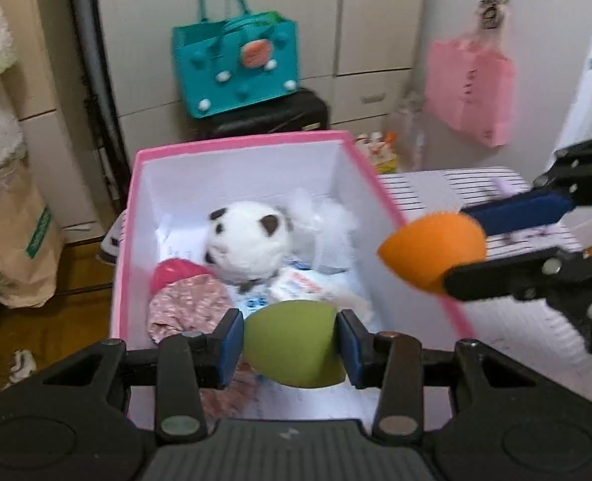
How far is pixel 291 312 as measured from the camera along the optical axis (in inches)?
6.08

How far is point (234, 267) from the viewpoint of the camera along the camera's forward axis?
31.2 centimetres

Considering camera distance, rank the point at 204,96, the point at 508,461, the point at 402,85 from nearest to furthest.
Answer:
the point at 508,461 < the point at 204,96 < the point at 402,85

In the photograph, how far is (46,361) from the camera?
88.8 centimetres

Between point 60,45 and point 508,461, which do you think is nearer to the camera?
point 508,461

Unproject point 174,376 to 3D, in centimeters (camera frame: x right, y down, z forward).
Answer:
(-2.9, 3.3, 8.3)

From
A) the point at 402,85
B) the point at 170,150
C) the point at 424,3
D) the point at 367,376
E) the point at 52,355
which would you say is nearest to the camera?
the point at 367,376

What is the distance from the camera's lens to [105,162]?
1.22 m

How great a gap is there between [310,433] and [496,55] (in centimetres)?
110.4

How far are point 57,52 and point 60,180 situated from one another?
421 millimetres

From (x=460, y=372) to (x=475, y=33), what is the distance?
3.750 feet

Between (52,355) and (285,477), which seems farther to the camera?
(52,355)

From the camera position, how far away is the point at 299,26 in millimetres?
957

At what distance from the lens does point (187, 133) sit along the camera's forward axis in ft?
3.39

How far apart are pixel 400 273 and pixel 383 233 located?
140 millimetres

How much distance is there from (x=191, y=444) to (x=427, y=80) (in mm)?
1253

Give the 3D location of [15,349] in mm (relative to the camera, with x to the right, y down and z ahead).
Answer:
(-884, 354, 892)

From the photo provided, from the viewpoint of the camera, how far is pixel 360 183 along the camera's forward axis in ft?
1.09

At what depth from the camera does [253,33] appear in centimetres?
74.7

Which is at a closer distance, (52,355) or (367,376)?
(367,376)

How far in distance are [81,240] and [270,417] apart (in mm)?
1242

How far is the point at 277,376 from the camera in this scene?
0.15 meters

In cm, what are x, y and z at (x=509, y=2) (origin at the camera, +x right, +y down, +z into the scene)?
(60.7, -66.2, 75.4)
